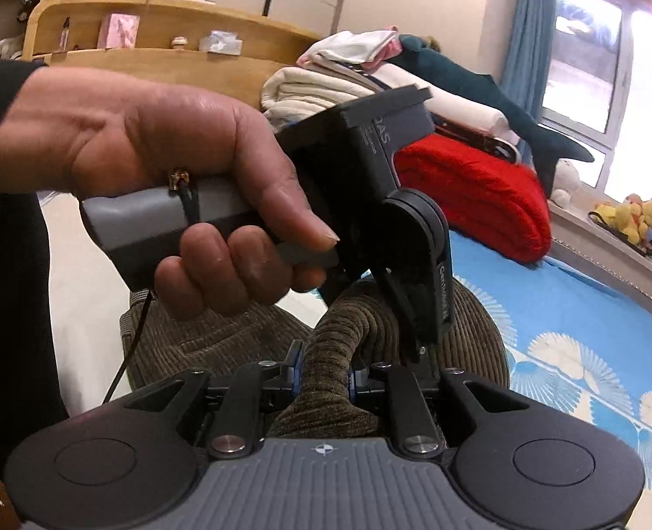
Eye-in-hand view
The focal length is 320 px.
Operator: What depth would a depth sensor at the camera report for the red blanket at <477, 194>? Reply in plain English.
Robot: Seen from the camera, the red blanket at <477, 194> lies at a depth of 0.848 metres.
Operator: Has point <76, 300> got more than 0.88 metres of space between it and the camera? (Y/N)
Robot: N
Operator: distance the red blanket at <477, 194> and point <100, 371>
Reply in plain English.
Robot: In the real scene, the red blanket at <477, 194> and point <100, 371> are separated by 0.947 metres, point to point.
